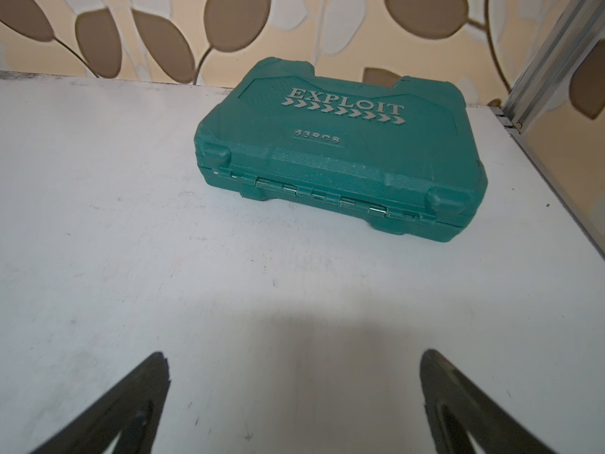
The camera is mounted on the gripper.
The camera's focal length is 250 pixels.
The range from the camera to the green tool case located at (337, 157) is 20.3 centimetres.
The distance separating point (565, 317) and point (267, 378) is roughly 21.4 centimetres.
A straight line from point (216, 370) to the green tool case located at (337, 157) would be 16.3 centimetres long.
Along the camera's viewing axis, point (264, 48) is 38.2 centimetres out.
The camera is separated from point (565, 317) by 19.1 centimetres.
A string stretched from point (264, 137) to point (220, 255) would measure 9.8 centimetres.
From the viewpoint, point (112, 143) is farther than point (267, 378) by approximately 12.9 centimetres.
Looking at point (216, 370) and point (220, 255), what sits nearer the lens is point (216, 370).
